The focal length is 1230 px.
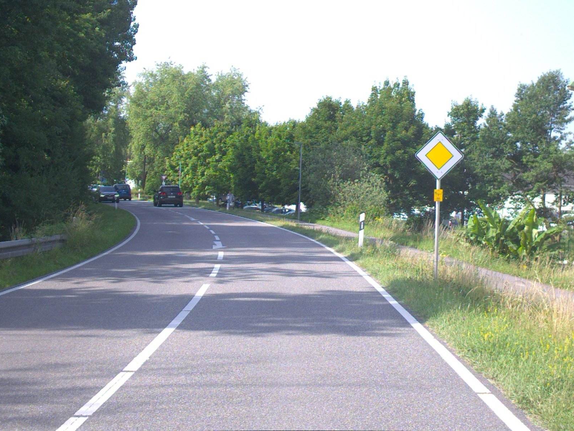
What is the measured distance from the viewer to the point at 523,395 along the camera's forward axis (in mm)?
9610

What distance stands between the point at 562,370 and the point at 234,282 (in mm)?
12837

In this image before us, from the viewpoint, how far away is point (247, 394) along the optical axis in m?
9.94

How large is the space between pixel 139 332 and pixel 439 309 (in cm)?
414

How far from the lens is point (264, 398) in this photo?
9804 mm

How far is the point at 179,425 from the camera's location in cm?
859

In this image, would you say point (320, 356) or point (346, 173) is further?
point (346, 173)

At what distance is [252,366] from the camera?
11.7 meters

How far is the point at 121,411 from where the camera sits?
9.13 metres

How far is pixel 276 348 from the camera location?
43.1ft

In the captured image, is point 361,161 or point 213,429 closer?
point 213,429

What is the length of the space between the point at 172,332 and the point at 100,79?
186 feet

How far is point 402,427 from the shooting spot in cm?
869

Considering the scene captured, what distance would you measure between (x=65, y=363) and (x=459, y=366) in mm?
3795

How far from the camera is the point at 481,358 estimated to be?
11510 millimetres

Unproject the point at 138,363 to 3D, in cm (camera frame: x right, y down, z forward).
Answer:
(-142, 140, 1176)

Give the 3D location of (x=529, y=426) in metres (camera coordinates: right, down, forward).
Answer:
(1.72, 1.49, 8.74)

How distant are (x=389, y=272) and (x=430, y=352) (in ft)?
38.4

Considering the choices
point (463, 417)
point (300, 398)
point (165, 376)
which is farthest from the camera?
point (165, 376)

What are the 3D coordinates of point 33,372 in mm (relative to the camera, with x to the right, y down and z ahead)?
(-2316, 1422, 11232)

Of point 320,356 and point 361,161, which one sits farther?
point 361,161

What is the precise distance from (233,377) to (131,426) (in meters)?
2.39

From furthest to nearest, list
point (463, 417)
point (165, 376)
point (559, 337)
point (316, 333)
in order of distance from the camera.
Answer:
1. point (316, 333)
2. point (559, 337)
3. point (165, 376)
4. point (463, 417)
